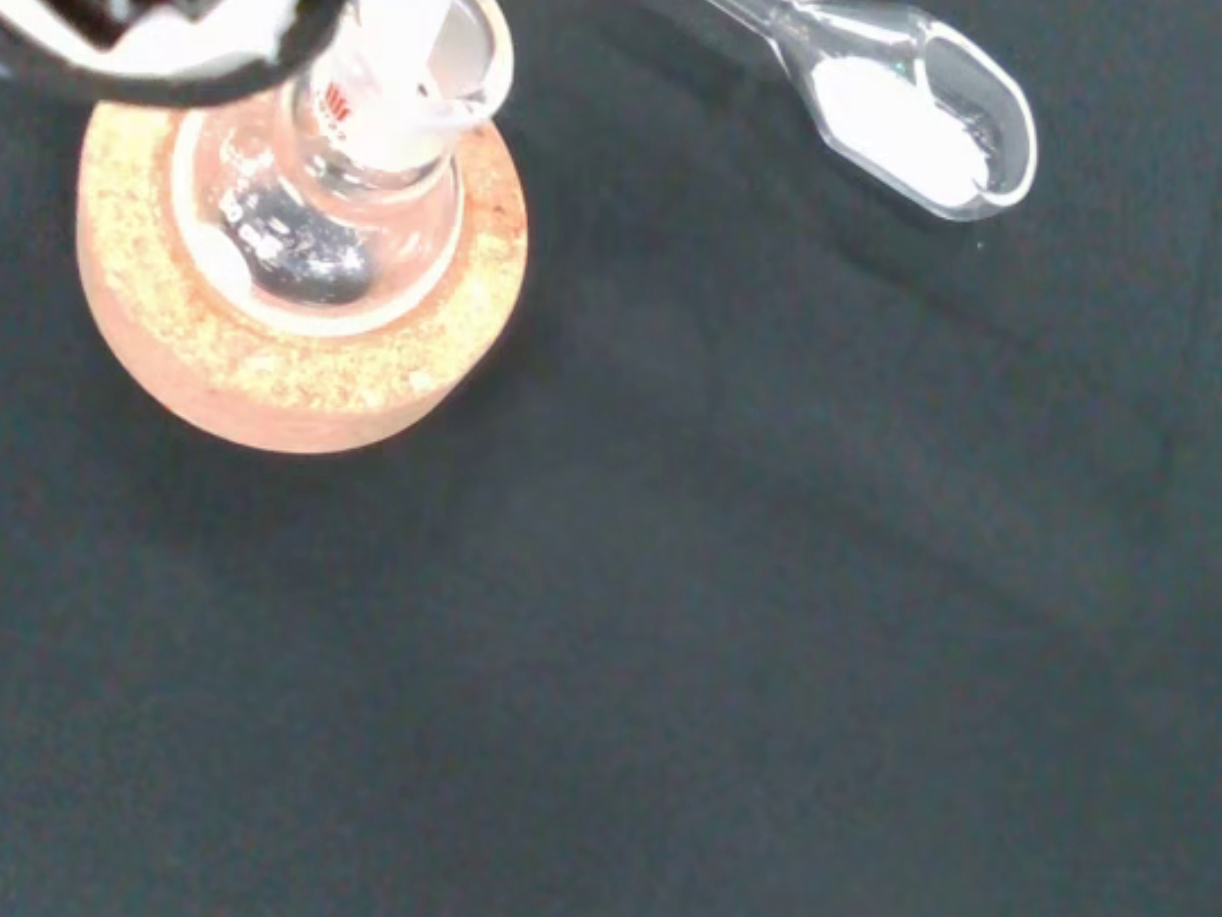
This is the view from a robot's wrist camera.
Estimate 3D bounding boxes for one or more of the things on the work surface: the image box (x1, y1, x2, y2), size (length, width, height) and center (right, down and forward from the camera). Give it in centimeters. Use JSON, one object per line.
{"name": "cork ring stand", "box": [77, 104, 527, 453], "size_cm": [7.8, 5.7, 3.1], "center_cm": [-5.7, -3.0, 26.1]}

